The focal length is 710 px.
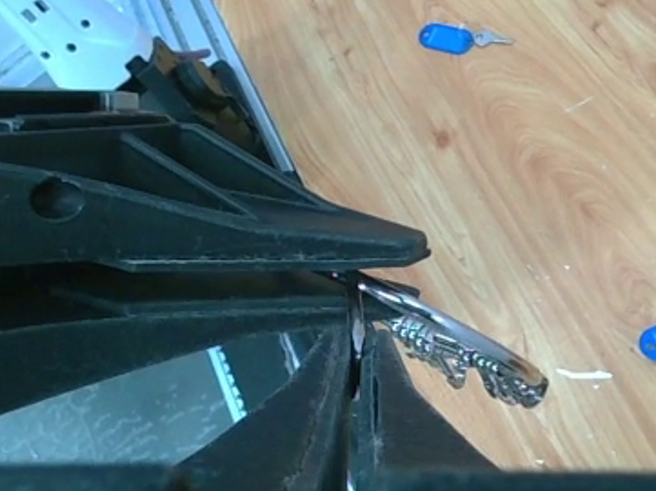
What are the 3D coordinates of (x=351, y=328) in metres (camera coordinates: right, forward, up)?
(0.006, 0.164, -0.019)

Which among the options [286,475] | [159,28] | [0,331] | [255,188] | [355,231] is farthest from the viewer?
[159,28]

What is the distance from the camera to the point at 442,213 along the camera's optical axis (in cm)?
52.5

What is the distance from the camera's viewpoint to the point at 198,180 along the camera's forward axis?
17.3 centimetres

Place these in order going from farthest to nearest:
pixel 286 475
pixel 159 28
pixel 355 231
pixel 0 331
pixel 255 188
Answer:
pixel 159 28 → pixel 255 188 → pixel 355 231 → pixel 0 331 → pixel 286 475

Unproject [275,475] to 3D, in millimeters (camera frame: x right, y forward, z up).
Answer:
(-6, 76, -24)

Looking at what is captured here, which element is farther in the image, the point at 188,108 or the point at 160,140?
the point at 188,108

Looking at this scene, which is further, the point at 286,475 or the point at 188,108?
the point at 188,108

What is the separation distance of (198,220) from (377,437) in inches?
3.03

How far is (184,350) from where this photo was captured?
15.8 cm

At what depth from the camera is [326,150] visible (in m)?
0.593

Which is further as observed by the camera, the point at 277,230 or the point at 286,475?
the point at 277,230

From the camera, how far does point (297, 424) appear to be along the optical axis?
9.3cm

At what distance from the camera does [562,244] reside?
47.5cm

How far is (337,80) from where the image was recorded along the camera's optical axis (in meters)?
0.613

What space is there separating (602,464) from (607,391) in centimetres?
4.5

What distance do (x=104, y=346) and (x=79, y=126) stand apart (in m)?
0.056

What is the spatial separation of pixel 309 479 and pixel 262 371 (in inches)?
19.01

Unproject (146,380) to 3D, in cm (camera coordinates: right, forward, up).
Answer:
(-14.8, 59.5, -11.2)

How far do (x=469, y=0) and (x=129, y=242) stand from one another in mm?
499

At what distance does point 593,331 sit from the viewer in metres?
0.447

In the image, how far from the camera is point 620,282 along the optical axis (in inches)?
17.67

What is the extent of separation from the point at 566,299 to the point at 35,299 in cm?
38.0
